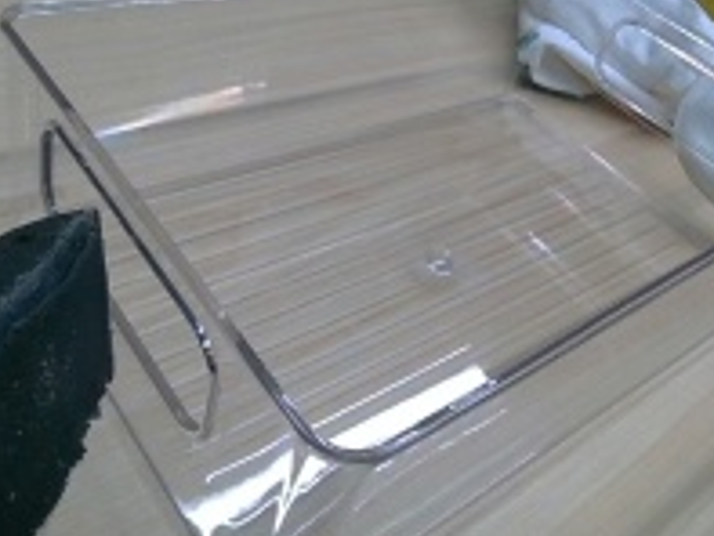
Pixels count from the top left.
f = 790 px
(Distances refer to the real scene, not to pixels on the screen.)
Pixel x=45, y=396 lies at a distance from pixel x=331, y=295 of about 19.2 centimeters.
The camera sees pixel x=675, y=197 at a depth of 37.2 centimeters.
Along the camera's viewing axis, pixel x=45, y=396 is 7.9 centimeters out.
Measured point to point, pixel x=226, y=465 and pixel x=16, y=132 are 15.7 centimeters apart.
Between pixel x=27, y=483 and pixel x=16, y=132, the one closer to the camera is pixel x=27, y=483.
